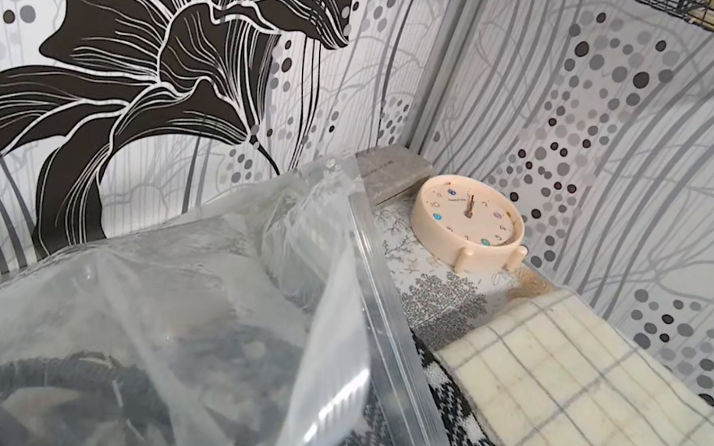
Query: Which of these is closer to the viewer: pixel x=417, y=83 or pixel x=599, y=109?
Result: pixel x=599, y=109
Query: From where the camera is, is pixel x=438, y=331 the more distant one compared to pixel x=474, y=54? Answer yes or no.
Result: No.
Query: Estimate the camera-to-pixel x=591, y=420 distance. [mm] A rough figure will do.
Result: 494
